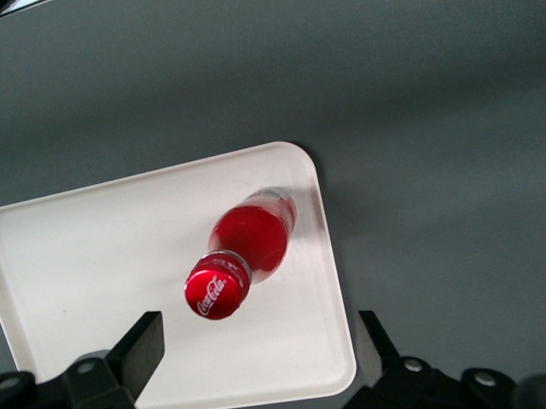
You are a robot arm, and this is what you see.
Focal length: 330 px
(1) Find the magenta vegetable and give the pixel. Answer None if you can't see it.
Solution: None
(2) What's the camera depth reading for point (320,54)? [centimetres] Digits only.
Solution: 29.0
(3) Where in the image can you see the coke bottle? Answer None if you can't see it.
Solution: (247,247)
